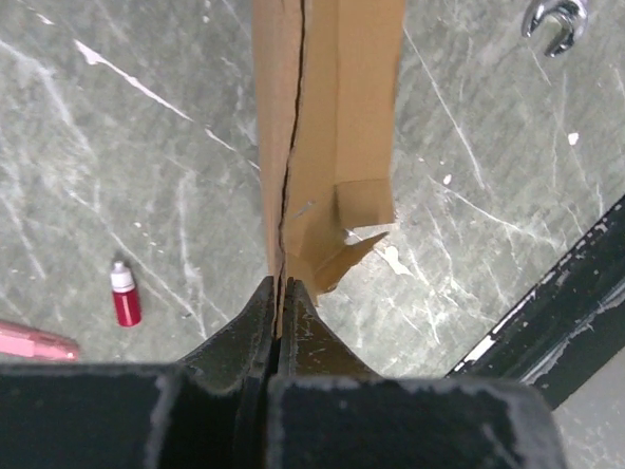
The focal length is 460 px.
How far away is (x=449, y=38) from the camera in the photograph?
34.4 centimetres

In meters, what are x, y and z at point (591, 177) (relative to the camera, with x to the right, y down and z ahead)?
(0.236, -0.048, 0.387)

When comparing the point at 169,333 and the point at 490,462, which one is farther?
the point at 169,333

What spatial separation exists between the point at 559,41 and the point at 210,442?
394 mm

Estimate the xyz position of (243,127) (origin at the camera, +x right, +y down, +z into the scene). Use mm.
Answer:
(-55, -85, 360)

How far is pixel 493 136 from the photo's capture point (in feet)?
1.22

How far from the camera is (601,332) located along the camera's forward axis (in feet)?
1.43

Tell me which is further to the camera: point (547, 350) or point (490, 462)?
point (547, 350)

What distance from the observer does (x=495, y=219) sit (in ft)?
1.30

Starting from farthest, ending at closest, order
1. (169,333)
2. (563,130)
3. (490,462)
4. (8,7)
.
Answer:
(169,333) > (563,130) > (8,7) > (490,462)

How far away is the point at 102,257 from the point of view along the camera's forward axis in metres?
0.39

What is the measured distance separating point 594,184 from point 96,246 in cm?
43.1

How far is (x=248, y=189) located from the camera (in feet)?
1.24

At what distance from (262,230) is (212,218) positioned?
43 millimetres

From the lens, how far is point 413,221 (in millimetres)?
394

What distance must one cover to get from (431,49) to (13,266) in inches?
15.55

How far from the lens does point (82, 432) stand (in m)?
0.03

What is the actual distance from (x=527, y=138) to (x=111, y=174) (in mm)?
341

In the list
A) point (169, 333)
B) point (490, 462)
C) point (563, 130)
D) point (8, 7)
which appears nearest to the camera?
point (490, 462)

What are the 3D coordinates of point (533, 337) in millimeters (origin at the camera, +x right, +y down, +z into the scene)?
(213, 99, 440)

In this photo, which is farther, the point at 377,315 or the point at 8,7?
the point at 377,315

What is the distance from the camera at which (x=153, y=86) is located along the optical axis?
13.65 inches

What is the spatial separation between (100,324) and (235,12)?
29.6cm
